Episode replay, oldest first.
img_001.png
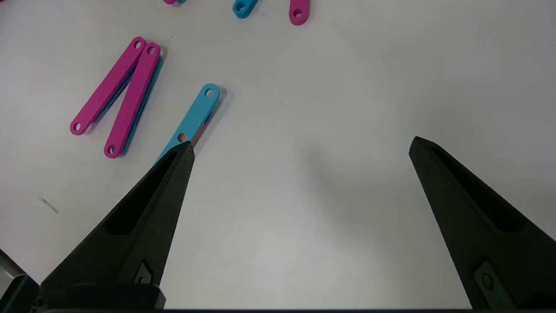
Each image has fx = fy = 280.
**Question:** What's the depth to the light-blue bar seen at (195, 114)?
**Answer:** 27.0 centimetres.

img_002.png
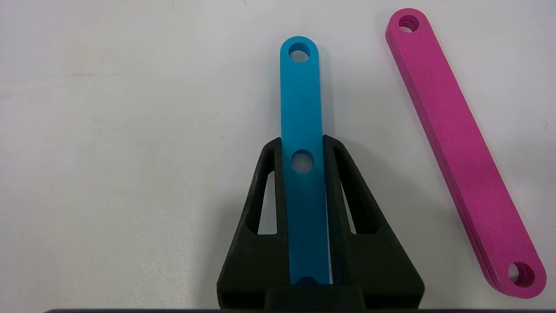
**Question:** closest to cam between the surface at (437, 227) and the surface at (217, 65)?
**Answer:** The surface at (437, 227).

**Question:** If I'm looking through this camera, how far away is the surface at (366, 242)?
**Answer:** 8.0 centimetres.

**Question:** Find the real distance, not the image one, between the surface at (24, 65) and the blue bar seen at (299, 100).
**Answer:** 14.5 centimetres.

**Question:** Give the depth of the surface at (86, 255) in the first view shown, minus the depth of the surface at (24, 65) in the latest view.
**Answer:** -7.7 centimetres.

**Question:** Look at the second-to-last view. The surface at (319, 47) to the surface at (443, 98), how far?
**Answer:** 11.6 centimetres.

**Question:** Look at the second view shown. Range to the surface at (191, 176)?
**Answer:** 12.7 centimetres.

